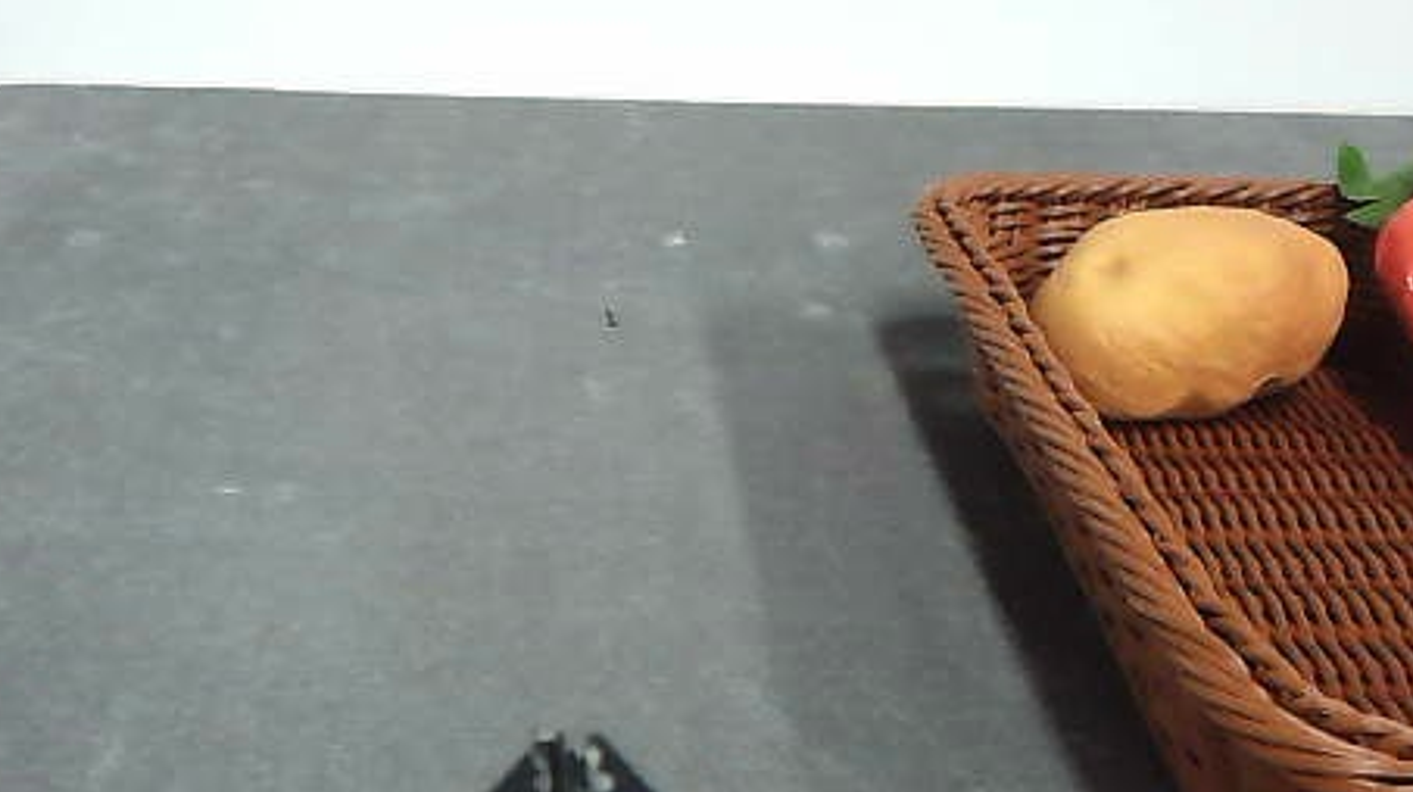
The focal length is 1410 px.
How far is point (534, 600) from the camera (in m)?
0.359
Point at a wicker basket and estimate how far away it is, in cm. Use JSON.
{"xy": [1320, 618], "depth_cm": 34.3}
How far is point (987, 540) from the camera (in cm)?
38.8
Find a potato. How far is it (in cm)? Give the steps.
Location: (1189, 310)
Opposite edges: (1189, 207), (1189, 416)
Apparent size = 416 − 207 = 209 px
True size ≈ 6.1 cm
Distance from the camera = focal length × true size ÷ apparent size = 1410 × 6.1 ÷ 209 = 41.2 cm
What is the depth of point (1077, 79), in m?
0.739
